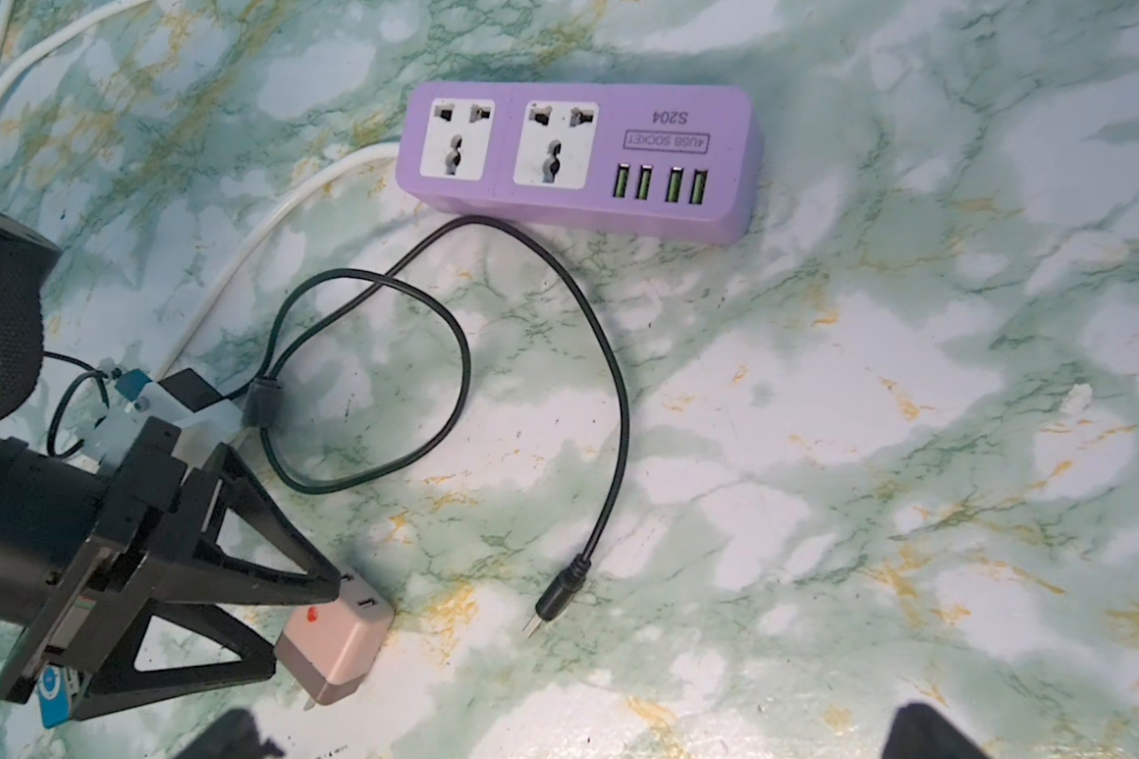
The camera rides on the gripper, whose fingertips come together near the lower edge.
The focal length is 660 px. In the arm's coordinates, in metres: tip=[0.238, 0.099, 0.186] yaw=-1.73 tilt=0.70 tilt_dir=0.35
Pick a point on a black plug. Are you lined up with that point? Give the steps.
Black plug: at (568, 581)
Spot straight below the gripper: (729, 573)
Offset right in the image: about -0.062 m
Offset up in the image: about -0.006 m
Image right, in the arm's axes = (cos(yaw), sin(yaw)) = (cos(-1.73), sin(-1.73)) = (-0.159, -0.987)
Image up, in the arm's axes = (-sin(yaw), cos(yaw)) = (0.987, -0.159)
Move = offset right * image right + offset up * image up = -0.062 * (-0.159, -0.987) + (-0.006) * (0.987, -0.159) = (0.004, 0.062) m
Goal = tip + move = (0.238, 0.099) + (0.004, 0.062) = (0.242, 0.161) m
Length of the move = sqrt(0.004^2 + 0.062^2) = 0.062 m
Lined up (within 0.02 m)? 0.062 >= 0.02, so no
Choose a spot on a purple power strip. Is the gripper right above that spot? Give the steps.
Purple power strip: at (640, 159)
Spot straight below the gripper: (729, 573)
Offset right in the image: about -0.024 m
Offset up in the image: about 0.146 m
Image right, in the arm's axes = (cos(yaw), sin(yaw)) = (cos(-1.73), sin(-1.73)) = (-0.159, -0.987)
Image up, in the arm's axes = (-sin(yaw), cos(yaw)) = (0.987, -0.159)
Move = offset right * image right + offset up * image up = -0.024 * (-0.159, -0.987) + 0.146 * (0.987, -0.159) = (0.148, 0.000) m
Goal = tip + move = (0.238, 0.099) + (0.148, 0.000) = (0.386, 0.099) m
Length of the move = sqrt(0.148^2 + 0.000^2) = 0.148 m
Lined up (within 0.02 m)? 0.148 >= 0.02, so no
